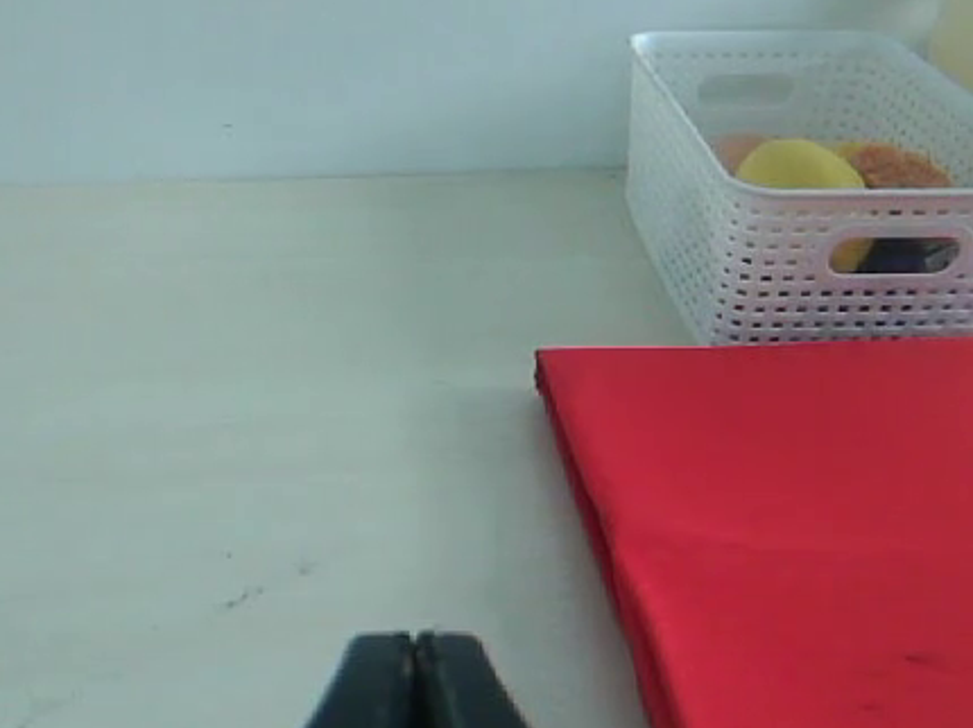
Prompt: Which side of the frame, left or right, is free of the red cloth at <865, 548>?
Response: left

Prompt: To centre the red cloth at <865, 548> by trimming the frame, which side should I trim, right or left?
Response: left

